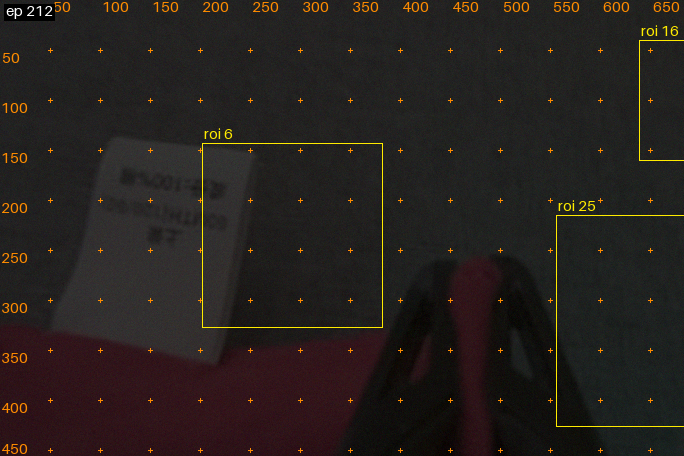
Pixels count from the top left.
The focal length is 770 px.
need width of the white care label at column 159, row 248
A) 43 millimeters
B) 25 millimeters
B
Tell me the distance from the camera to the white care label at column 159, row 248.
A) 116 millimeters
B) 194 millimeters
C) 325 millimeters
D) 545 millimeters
A
